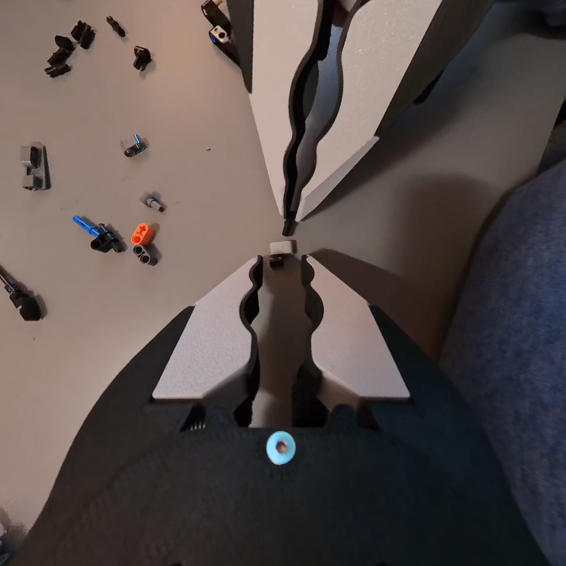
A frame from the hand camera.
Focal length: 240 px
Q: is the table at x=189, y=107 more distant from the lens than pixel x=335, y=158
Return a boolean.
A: True
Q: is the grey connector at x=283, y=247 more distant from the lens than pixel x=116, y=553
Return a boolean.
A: True
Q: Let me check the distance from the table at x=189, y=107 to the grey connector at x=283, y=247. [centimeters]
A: 12.7 centimeters.
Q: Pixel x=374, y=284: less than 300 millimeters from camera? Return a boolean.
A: True
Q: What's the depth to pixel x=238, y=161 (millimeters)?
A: 167 millimeters.
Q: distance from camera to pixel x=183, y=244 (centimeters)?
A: 16.3 centimeters.
